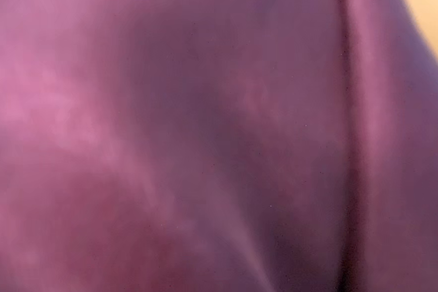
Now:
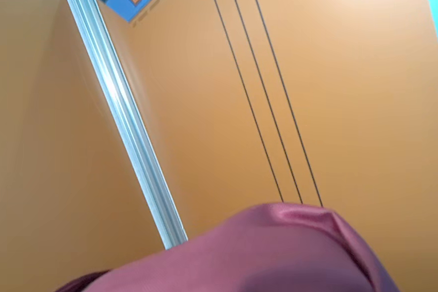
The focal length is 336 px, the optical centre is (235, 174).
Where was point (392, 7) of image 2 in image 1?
out of view
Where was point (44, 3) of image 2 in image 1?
out of view
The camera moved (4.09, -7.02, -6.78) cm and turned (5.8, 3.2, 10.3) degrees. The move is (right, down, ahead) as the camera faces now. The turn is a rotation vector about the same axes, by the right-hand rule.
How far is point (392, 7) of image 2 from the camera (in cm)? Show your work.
In image 1: out of view, so can't triangulate
Depth by eye ~ 37.8 cm
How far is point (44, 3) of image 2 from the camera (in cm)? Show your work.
In image 1: out of view, so can't triangulate
Depth by eye ~ 68.9 cm
